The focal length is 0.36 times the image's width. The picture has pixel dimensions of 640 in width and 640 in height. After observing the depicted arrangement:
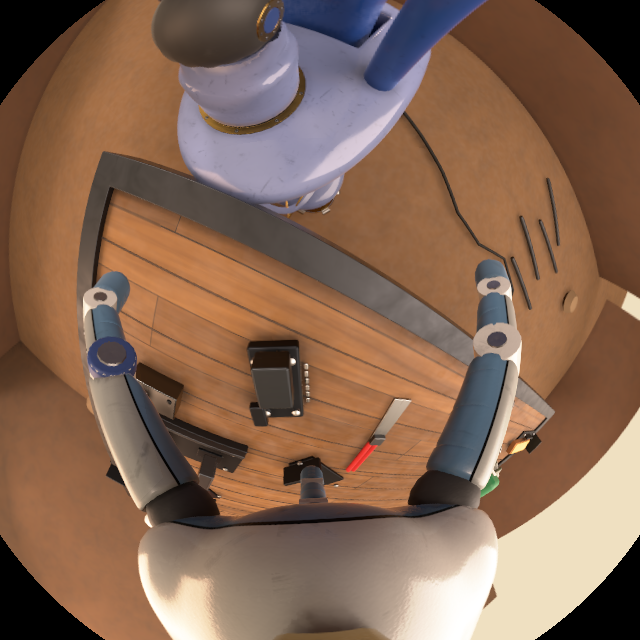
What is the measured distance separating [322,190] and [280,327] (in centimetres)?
61.6

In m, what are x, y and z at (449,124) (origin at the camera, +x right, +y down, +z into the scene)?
(0.712, -1.076, 0.811)

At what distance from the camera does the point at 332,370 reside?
0.44m

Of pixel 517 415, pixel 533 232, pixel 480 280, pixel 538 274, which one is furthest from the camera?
pixel 538 274

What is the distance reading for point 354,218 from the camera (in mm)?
1053

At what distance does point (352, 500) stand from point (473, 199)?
167.5 cm

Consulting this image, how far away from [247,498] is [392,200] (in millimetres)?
1518

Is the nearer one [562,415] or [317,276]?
[317,276]

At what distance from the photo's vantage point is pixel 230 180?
27.3cm

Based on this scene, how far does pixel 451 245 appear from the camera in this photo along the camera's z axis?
113.7cm

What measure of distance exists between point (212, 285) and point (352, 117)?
1.104 feet

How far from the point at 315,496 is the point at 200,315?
344 millimetres

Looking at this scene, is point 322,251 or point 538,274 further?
point 538,274

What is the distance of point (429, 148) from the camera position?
85.5 centimetres

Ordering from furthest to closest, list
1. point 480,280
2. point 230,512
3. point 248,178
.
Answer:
point 230,512 > point 248,178 > point 480,280

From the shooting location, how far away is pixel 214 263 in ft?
1.08

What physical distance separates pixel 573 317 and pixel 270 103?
10.753ft

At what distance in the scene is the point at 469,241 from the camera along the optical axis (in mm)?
1129

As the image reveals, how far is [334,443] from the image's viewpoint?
55.0cm

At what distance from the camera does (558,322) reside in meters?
1.51

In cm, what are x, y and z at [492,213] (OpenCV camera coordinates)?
(106.4, -65.7, 104.9)

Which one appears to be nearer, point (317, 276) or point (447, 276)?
point (317, 276)

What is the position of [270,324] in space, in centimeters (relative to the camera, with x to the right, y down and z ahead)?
(-8.3, 0.8, 38.5)
